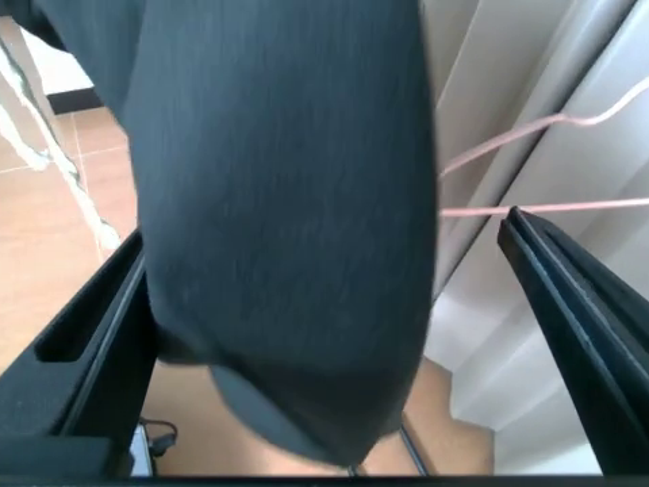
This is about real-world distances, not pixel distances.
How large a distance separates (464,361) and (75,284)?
3.544ft

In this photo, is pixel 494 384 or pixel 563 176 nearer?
pixel 563 176

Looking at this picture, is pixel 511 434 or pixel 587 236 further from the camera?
pixel 511 434

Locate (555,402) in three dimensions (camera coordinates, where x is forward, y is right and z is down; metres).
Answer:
(0.911, 0.480, 0.331)

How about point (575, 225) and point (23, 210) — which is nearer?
point (575, 225)

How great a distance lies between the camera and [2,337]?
107.6 cm

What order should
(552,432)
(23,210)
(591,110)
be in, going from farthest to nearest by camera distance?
(23,210) > (552,432) > (591,110)

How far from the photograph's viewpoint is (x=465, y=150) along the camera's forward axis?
82.1cm

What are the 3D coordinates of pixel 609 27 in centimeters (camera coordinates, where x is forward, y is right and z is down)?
(54.7, 35.5, -26.9)

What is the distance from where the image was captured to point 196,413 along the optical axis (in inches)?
42.33

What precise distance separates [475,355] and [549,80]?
682mm

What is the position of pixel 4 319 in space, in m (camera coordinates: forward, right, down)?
(1.103, -0.836, 0.200)

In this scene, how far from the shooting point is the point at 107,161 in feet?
4.93

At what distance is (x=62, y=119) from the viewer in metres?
1.59

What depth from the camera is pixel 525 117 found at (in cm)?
68.5

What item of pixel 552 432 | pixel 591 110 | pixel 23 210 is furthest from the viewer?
pixel 23 210

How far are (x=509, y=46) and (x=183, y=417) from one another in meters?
1.04

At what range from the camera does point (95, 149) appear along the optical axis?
1.52m

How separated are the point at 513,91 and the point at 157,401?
1029mm

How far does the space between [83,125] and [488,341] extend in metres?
1.55

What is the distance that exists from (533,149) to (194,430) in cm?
96.0

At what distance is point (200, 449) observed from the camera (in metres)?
1.03

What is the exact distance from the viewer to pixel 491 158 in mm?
787
